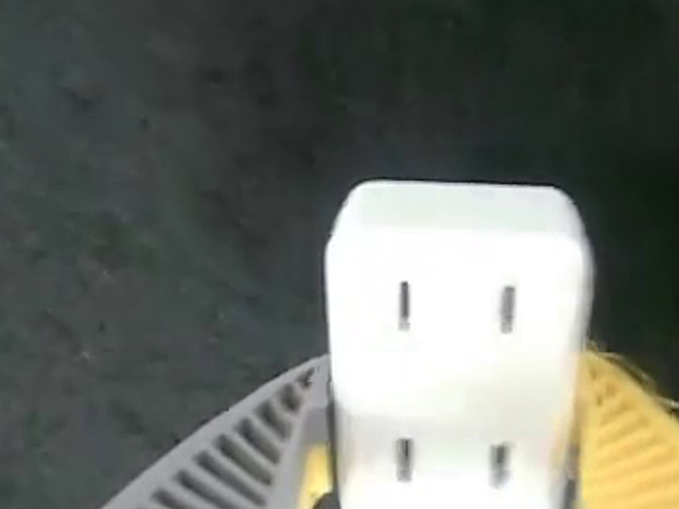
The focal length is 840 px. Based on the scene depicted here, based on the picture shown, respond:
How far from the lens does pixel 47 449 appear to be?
163 mm

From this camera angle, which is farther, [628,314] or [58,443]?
[58,443]

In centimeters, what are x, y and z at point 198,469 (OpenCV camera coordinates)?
(-1.7, 2.6, 10.1)

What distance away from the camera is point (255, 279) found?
14.7 cm

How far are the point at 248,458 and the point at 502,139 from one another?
6.4cm

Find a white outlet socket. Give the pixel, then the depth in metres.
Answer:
(456, 292), 0.104 metres

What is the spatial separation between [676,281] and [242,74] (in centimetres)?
7.8

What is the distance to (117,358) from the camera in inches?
6.14

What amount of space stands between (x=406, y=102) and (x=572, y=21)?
0.093ft

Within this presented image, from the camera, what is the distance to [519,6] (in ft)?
0.42

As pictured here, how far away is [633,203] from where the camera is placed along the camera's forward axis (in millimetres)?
129

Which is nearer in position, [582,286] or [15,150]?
[582,286]

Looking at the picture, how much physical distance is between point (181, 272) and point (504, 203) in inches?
2.60

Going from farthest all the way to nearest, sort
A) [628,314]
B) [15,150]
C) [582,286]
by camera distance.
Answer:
[15,150] → [628,314] → [582,286]

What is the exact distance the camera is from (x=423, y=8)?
5.17 inches

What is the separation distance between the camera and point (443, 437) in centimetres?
11.2

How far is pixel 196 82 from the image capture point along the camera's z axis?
143 millimetres

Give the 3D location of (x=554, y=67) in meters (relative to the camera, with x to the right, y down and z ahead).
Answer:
(0.033, -0.029, 0.128)
